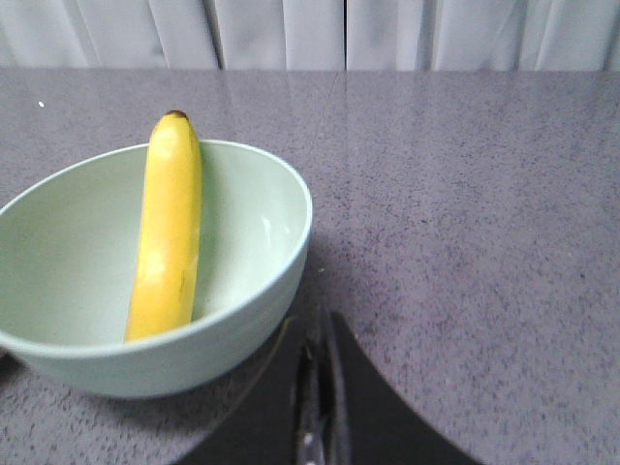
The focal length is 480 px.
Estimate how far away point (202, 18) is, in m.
0.706
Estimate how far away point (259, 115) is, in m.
0.621
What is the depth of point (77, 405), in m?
0.300
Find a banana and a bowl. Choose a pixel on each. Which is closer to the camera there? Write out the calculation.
Banana: at (165, 285), depth ~ 30.9 cm
Bowl: at (70, 232), depth ~ 34.0 cm
Comparison: 30.9 < 34.0
Closer to the camera: banana
